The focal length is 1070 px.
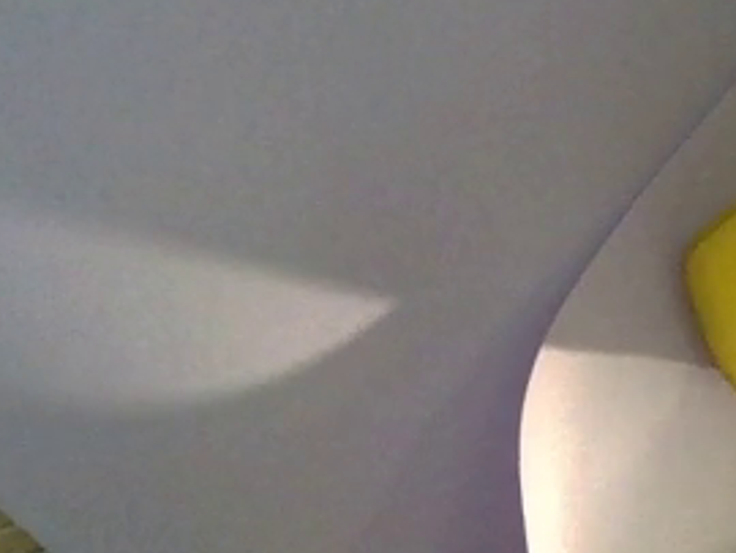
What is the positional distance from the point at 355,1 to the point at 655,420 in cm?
4.8

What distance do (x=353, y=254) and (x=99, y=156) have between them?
22 millimetres

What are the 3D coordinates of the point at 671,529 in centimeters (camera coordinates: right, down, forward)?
(2.8, 2.4, 9.7)

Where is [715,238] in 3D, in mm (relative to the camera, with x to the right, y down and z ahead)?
(31, -3, 93)

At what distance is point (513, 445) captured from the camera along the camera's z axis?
0.096m

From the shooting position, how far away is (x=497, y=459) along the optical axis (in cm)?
9.6

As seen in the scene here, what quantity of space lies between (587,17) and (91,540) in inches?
2.56

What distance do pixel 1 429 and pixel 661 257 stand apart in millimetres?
60

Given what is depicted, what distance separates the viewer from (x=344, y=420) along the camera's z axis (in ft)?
0.307

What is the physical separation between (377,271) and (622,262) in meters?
0.024

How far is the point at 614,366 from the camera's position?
0.324 ft

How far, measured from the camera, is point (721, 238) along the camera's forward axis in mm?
92

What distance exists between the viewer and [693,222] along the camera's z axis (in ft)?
0.336

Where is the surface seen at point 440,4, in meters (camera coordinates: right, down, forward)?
(0.007, -0.025, 0.100)

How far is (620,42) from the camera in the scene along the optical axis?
104mm

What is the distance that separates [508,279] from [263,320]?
0.023m

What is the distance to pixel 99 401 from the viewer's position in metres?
0.090

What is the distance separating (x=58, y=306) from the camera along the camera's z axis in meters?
0.090
